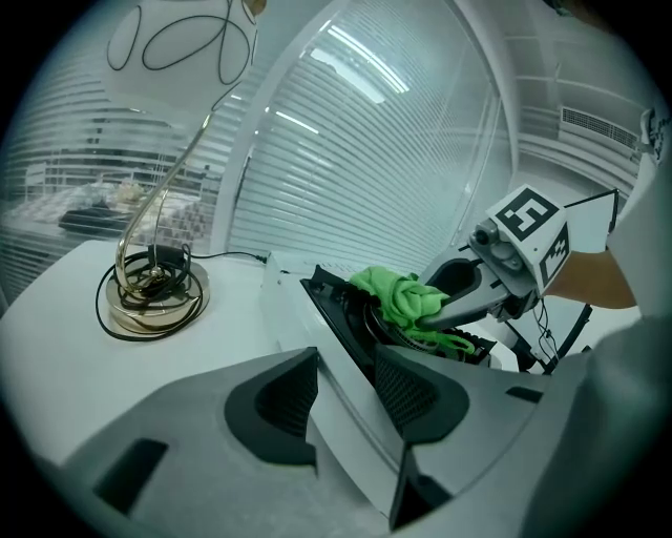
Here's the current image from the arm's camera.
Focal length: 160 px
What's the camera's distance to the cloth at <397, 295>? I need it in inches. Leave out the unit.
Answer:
6.1
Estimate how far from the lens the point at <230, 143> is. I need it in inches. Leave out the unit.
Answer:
8.8
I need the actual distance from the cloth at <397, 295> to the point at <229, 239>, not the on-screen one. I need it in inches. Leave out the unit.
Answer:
14.8
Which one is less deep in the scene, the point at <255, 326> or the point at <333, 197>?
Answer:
point at <255, 326>
